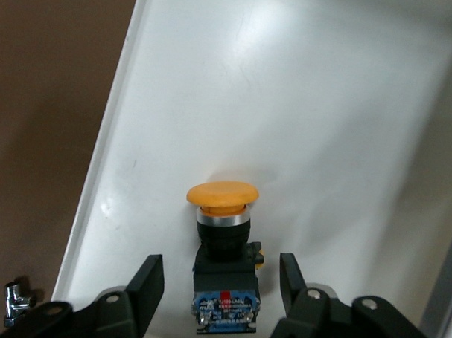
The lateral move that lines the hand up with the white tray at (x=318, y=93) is 5.9 centimeters to the right.
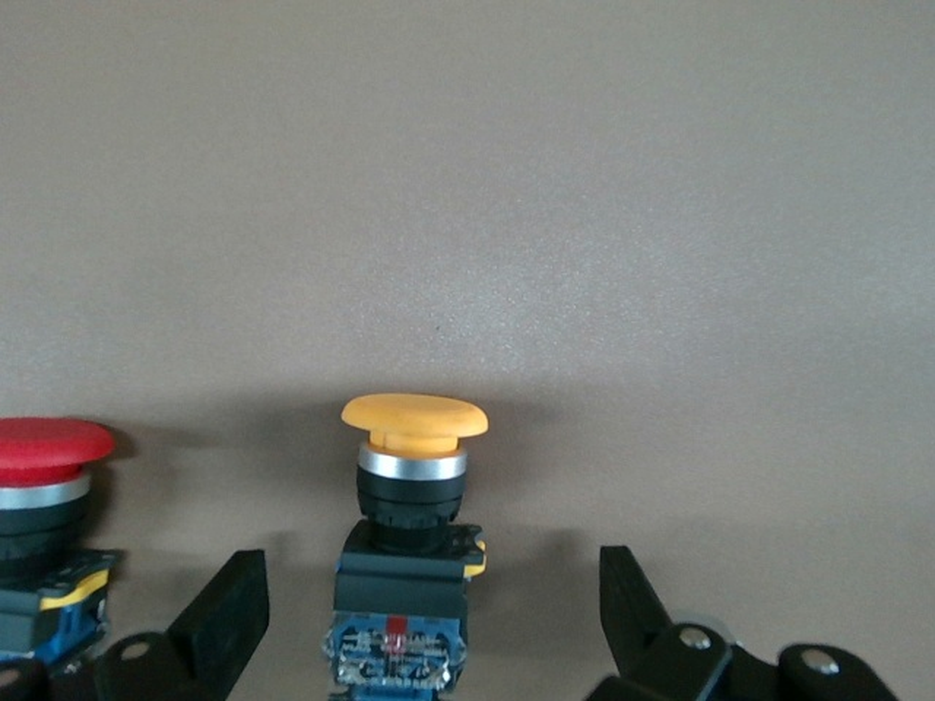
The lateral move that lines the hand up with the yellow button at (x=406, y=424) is 0.6 centimeters to the left.
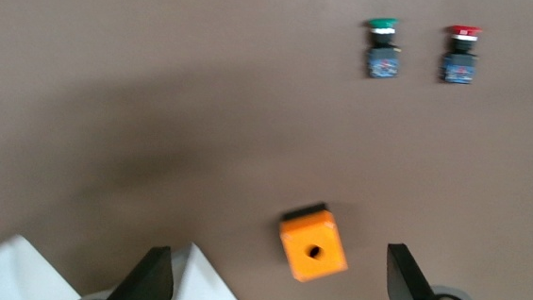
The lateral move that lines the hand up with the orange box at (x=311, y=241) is 2.5 centimeters to the right.
